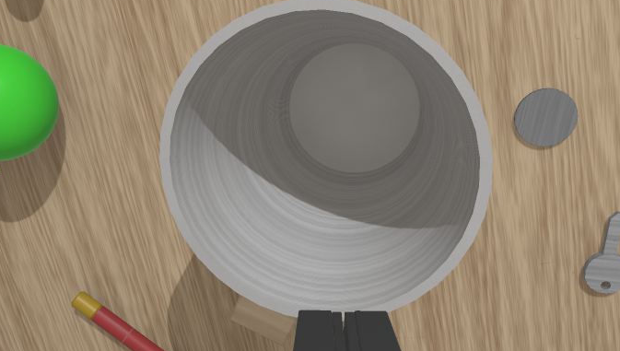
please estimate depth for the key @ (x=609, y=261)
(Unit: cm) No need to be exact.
24 centimetres

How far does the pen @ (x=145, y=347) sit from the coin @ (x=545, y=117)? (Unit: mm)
225 millimetres

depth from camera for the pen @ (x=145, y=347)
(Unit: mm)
287 millimetres

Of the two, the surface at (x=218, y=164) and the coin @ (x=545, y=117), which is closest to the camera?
the surface at (x=218, y=164)

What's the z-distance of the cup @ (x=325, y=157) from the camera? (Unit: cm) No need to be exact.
24 centimetres

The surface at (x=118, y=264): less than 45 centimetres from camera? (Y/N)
Y

